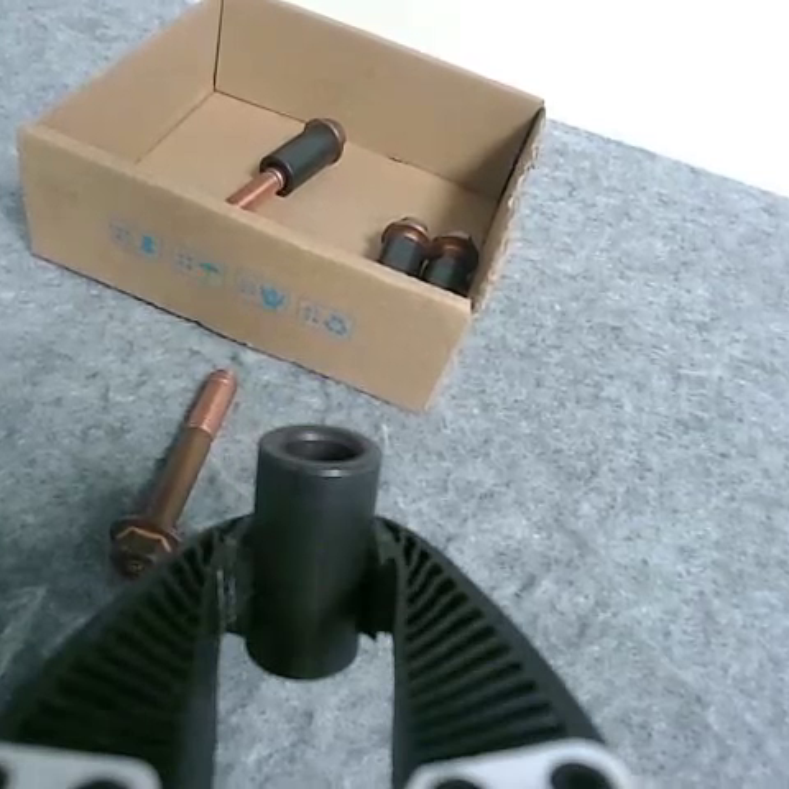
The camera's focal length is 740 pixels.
A gripper closing on the upright black sleeve needs an opening of about 20 mm.
The cardboard box appears at a camera distance of 236 mm.
The distance between the lens and the upright black sleeve is 110 mm.
The upright black sleeve at pixel (311, 526) lies at a distance from the cardboard box at pixel (249, 278) of about 140 mm.
